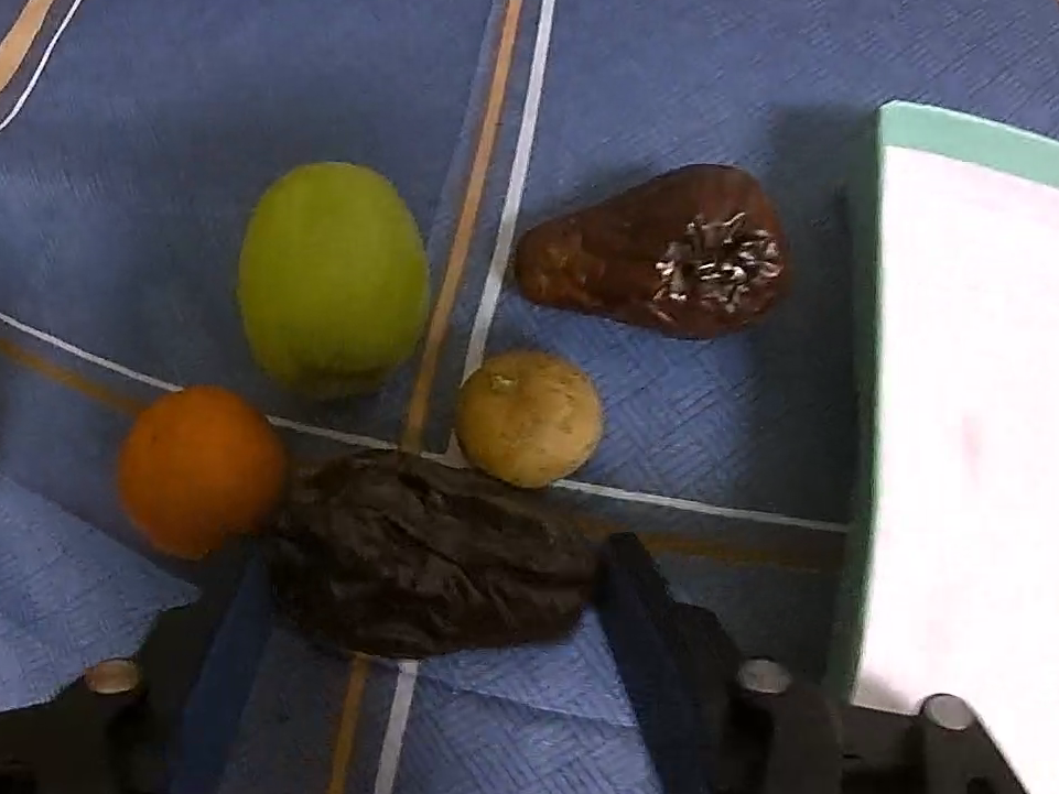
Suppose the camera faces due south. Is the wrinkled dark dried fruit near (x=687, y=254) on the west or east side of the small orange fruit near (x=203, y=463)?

West.

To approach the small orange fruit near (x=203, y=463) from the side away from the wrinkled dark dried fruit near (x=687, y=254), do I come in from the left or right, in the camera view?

Left.

